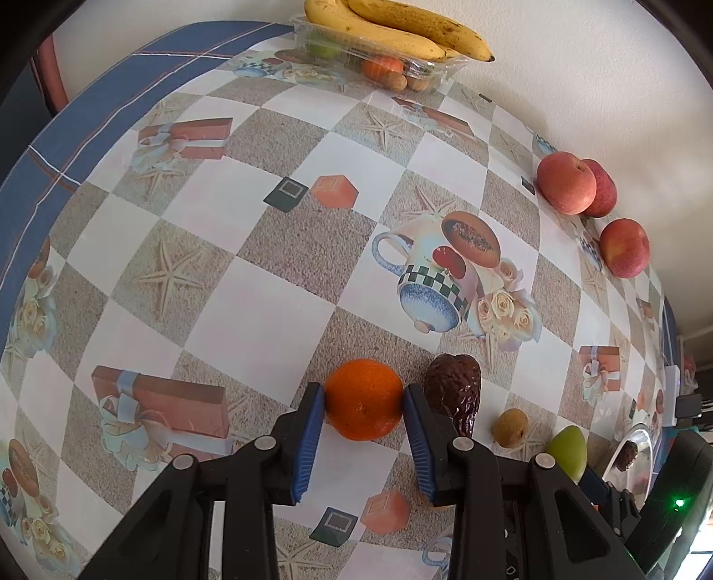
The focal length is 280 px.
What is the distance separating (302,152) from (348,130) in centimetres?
4.8

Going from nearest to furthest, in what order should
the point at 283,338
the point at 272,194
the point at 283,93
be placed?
1. the point at 283,338
2. the point at 272,194
3. the point at 283,93

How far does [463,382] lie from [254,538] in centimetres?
12.0

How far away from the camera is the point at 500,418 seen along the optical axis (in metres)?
0.149

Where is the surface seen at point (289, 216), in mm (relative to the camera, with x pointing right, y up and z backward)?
(-42, 46, -168)

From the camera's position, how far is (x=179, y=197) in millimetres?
156

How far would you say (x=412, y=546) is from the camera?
0.116 meters

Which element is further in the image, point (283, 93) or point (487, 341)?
point (283, 93)

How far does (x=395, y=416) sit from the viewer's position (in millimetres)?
115

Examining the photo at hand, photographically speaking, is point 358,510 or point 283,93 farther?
point 283,93

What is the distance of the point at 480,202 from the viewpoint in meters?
0.210

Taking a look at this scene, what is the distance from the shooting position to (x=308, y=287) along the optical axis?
6.21 inches

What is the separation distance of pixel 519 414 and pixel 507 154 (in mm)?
278

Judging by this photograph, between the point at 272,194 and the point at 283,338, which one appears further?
the point at 272,194

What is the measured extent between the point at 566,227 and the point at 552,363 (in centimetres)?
16.4

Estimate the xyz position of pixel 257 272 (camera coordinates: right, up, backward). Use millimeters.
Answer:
(-56, 11, -154)

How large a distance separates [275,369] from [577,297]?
0.267 meters

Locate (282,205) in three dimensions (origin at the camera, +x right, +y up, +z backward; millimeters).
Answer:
(-47, 55, -170)

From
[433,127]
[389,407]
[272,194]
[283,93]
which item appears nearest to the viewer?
[389,407]

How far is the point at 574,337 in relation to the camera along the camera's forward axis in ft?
0.642

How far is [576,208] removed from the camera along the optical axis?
0.226 m

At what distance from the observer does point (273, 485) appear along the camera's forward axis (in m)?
0.058

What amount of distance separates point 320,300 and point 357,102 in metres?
0.197
